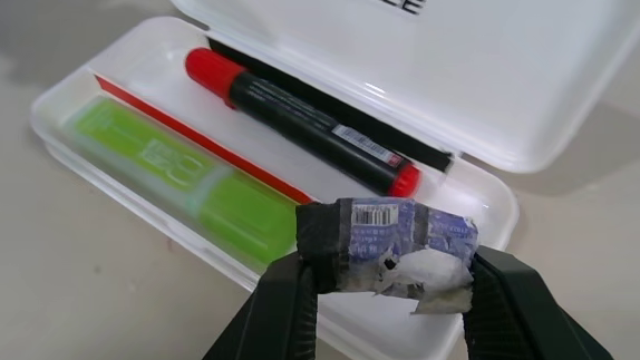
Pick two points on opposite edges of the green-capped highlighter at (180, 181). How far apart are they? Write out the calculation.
Real size ~ 2.7 cm
Endpoints: (166, 207), (200, 149)
Size in the image = sqrt((200 - 166)**2 + (207 - 149)**2) = 67 px
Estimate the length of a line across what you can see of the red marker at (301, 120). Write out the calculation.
Real size ~ 1.6 cm
Endpoints: (291, 140), (310, 106)
Size in the image = sqrt((310 - 291)**2 + (140 - 106)**2) = 39 px
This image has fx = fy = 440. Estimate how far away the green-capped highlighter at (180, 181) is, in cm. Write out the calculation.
Depth = focal length * real size / size in the image = 440 * 2.7 / 67 = 17.7 cm
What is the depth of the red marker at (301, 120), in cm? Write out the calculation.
Depth = focal length * real size / size in the image = 440 * 1.6 / 39 = 18.1 cm
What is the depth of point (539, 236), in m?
0.174
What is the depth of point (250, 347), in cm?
6.4
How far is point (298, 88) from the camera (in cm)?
19.0
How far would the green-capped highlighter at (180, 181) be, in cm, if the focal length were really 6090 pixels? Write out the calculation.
Depth = focal length * real size / size in the image = 6090 * 2.7 / 67 = 245.4 cm
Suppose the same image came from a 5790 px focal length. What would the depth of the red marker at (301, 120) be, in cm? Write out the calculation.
Depth = focal length * real size / size in the image = 5790 * 1.6 / 39 = 237.5 cm
